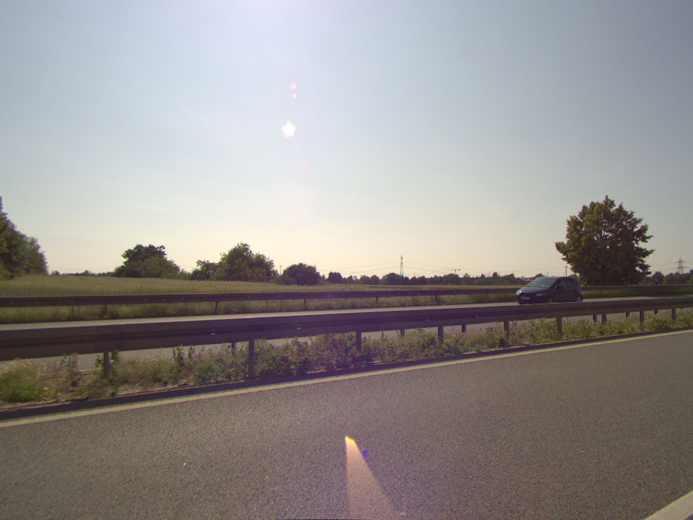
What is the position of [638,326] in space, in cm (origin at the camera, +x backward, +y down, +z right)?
(-1181, 170, 775)

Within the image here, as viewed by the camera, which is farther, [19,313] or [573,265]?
[573,265]

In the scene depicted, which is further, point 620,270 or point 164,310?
point 620,270

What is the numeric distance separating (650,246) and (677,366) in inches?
1492

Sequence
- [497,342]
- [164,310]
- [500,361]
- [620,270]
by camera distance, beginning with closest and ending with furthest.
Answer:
[500,361] < [497,342] < [164,310] < [620,270]

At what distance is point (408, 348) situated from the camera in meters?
7.74

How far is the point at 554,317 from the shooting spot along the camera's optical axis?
35.6 ft

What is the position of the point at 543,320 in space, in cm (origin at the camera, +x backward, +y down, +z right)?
(-1084, 144, 486)

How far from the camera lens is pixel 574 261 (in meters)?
39.3

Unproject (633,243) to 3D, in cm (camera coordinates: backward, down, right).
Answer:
(-3953, -143, 2546)

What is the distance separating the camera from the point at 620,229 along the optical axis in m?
38.0

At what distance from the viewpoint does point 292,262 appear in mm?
47377

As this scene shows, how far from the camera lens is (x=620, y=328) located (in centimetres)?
1157

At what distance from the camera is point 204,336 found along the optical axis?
578 cm

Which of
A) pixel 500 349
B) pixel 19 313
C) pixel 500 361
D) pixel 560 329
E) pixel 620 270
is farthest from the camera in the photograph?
pixel 620 270

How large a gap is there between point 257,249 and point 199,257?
13.3 metres

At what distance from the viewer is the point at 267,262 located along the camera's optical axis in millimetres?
56091

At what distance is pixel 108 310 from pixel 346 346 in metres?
10.9

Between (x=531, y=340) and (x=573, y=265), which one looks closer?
(x=531, y=340)

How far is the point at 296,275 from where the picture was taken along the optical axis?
149ft

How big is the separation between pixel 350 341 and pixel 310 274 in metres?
38.0

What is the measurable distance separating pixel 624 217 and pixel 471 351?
129 feet

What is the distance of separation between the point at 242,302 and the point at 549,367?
13229 millimetres
